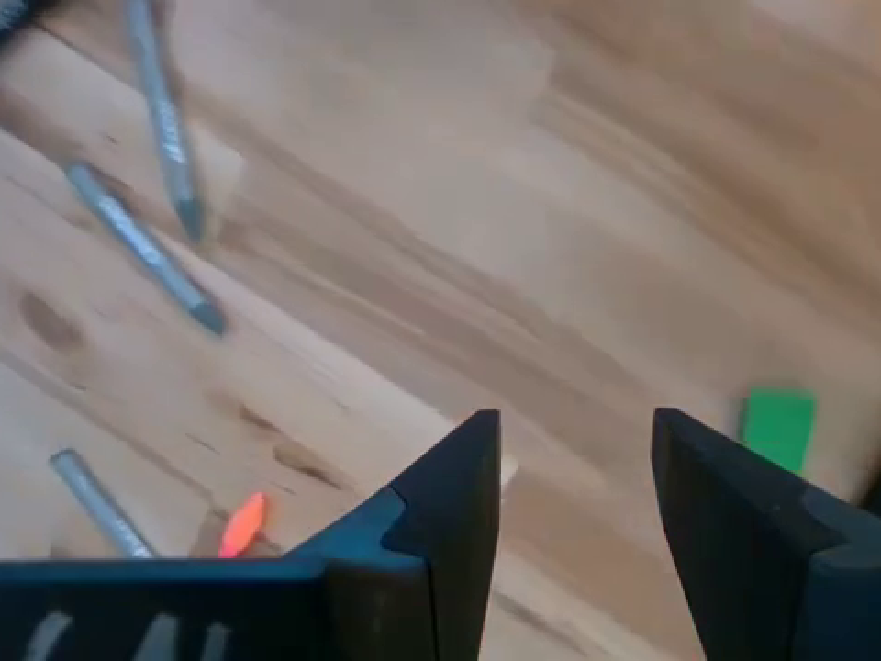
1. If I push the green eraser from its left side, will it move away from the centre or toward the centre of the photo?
away from the centre
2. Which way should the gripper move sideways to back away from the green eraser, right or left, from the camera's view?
left
